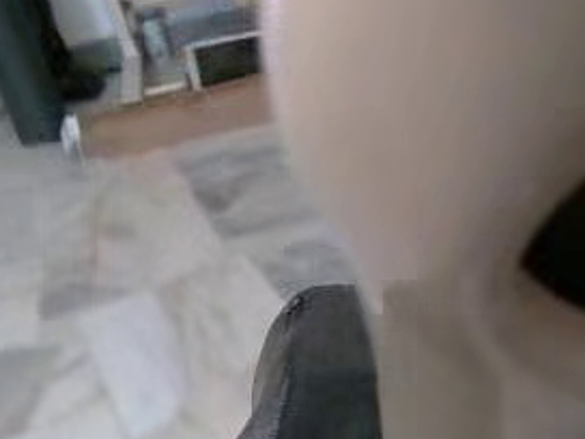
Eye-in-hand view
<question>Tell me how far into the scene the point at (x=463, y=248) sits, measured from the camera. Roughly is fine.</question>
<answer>It's 2 inches away.</answer>
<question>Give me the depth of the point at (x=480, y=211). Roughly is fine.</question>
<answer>The depth is 2 inches.</answer>
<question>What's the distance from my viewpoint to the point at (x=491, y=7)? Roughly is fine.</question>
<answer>It's 2 inches away.</answer>
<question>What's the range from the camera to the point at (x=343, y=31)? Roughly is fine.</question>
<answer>Looks like 2 inches.</answer>
